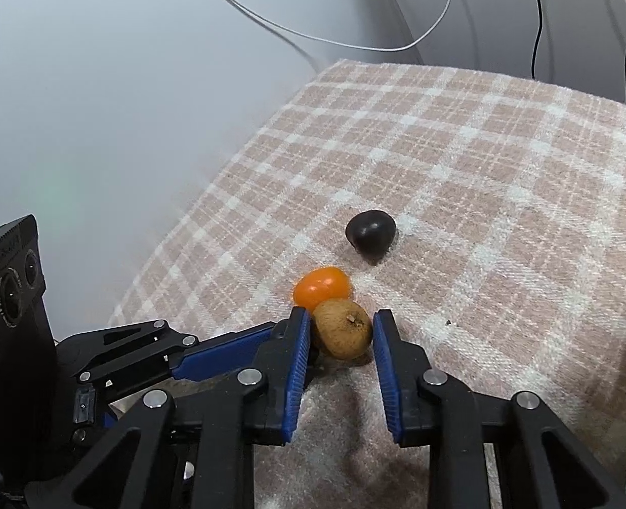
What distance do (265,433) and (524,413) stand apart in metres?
0.065

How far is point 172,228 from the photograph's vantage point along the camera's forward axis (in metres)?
0.304

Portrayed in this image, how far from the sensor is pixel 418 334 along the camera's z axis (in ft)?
0.415

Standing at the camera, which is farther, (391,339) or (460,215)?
(460,215)

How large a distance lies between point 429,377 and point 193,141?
0.294 metres

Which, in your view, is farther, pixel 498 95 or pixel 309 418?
pixel 498 95

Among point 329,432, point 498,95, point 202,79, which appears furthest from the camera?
point 202,79

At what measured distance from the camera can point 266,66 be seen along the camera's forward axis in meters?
0.292

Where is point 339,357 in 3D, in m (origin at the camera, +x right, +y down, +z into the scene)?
(0.010, 0.042, 0.121)

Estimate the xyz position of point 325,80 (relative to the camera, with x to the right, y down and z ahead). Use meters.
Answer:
(0.011, -0.185, 0.296)

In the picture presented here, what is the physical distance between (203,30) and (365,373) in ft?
1.042

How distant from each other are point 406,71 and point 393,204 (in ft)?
0.508

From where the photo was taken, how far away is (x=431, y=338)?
4.82 inches

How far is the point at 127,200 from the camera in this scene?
0.263m

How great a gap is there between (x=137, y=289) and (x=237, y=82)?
23.0 cm

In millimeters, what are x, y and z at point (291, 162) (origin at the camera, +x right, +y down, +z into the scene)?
(-18, -74, 245)

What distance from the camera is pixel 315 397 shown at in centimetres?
13.4

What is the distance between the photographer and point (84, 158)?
0.719ft

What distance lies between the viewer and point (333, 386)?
0.133 m

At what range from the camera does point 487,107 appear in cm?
16.8

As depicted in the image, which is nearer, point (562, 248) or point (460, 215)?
point (562, 248)

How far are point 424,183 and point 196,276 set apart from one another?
175mm

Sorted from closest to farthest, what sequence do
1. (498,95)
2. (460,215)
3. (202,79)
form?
(460,215) → (498,95) → (202,79)
